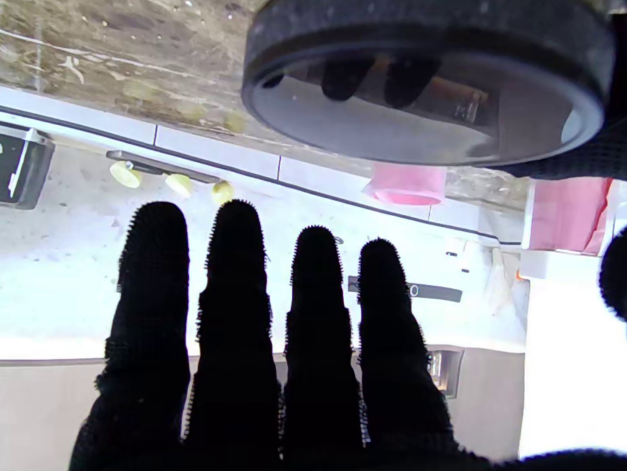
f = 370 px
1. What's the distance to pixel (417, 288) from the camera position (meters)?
about 0.931 m
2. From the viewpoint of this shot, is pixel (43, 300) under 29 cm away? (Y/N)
N
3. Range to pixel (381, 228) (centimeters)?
about 88.2 cm
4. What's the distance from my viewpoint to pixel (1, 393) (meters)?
about 0.493 m
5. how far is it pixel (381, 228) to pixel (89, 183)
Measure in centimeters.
about 59.5 cm
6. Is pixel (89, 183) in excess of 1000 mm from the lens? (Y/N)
N
